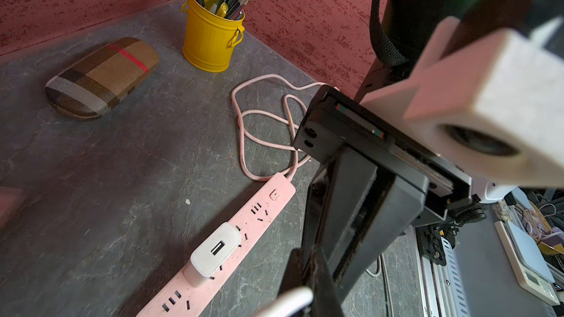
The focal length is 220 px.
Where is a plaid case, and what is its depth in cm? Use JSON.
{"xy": [102, 76], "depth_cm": 29.6}
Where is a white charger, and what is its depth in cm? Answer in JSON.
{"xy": [216, 249], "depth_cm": 20.7}
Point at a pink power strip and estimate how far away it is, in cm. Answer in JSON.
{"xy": [256, 217], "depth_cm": 30.3}
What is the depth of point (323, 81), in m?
0.735
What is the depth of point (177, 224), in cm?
27.7
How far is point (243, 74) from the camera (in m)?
0.500
